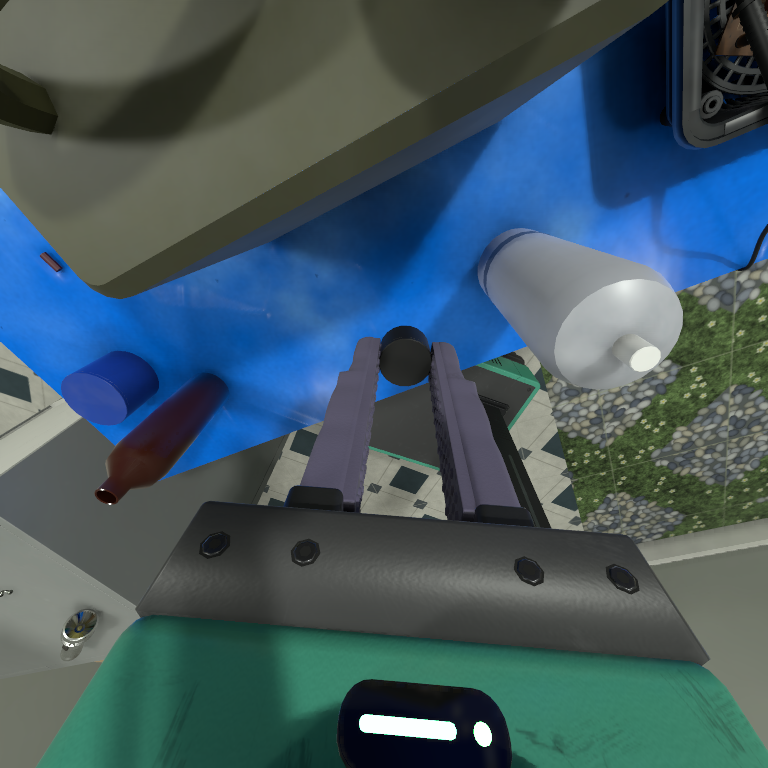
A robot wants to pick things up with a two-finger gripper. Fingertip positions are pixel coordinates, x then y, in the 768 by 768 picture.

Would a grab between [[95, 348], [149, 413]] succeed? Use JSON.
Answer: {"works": true}

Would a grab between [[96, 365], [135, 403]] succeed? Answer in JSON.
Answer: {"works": false, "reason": "too_narrow"}

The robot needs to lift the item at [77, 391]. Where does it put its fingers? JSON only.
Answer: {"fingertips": [[81, 354], [148, 413]]}

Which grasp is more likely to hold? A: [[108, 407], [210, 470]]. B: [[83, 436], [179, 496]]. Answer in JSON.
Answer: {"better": "B", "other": "misses"}

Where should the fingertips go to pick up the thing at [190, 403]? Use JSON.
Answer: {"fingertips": [[110, 443], [162, 484]]}

